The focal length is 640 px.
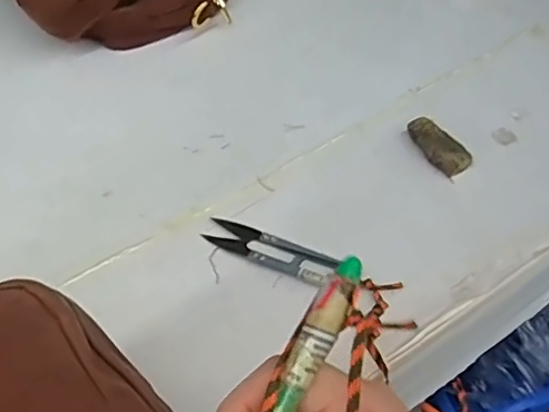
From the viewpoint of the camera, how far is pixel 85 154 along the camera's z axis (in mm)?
449

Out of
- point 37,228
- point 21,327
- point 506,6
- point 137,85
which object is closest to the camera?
point 21,327

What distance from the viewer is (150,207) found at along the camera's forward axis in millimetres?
425

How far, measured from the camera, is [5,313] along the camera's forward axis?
0.730 ft

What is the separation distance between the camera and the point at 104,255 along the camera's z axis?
15.76 inches

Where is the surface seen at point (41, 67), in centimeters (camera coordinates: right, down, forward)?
(-17.5, -10.3, 50.1)

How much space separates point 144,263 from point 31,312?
16.9 cm

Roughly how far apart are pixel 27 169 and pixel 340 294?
0.289 meters

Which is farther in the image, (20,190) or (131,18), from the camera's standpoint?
(131,18)

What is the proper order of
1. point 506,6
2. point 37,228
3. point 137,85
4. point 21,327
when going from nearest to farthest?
point 21,327 < point 37,228 < point 137,85 < point 506,6

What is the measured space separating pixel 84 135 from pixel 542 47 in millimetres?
371

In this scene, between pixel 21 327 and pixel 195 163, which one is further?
pixel 195 163

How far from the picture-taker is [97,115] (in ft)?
1.545

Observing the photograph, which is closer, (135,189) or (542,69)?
(135,189)

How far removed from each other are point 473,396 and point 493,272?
2.587 ft

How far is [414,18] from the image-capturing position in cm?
55.2

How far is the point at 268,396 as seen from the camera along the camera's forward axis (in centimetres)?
22.3

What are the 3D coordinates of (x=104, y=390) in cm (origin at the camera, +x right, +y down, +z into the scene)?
(-5.9, 6.5, 22.3)

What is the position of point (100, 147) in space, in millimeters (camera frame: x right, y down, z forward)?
(-120, -40, 454)

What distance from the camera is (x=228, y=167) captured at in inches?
17.55

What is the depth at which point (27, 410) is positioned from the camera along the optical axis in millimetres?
205

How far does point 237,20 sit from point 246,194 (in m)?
0.184

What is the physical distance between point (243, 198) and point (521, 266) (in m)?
0.183
